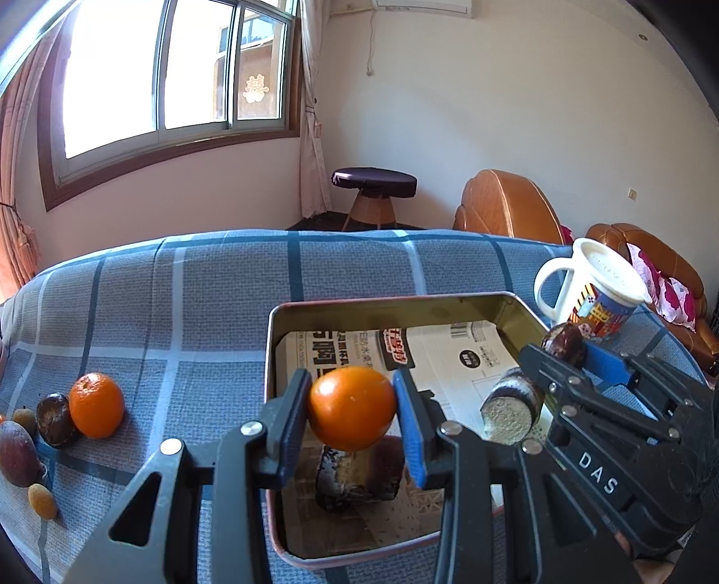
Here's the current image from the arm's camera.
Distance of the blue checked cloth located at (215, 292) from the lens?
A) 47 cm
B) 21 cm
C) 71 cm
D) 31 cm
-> B
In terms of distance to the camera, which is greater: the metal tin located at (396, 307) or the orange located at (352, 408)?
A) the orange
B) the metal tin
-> B
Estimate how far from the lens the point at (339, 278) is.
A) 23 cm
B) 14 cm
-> A
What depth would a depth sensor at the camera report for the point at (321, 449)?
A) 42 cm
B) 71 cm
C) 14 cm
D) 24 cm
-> C
